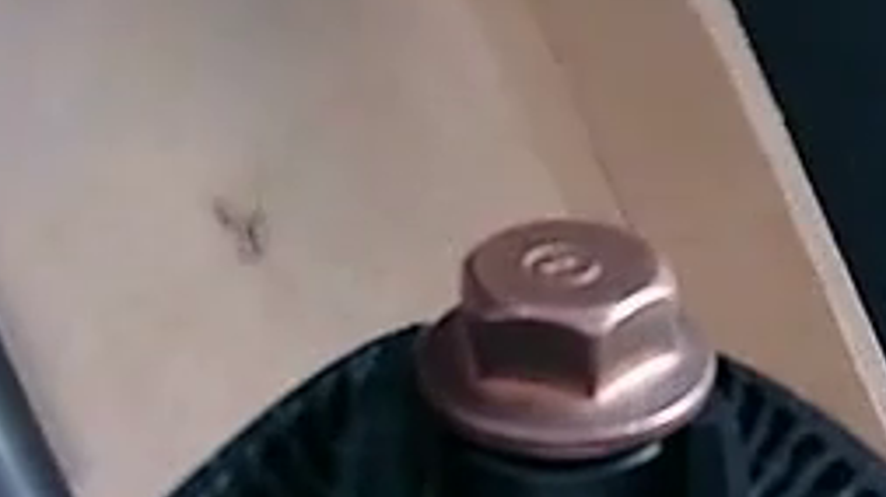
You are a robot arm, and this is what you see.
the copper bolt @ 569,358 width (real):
0.02 meters
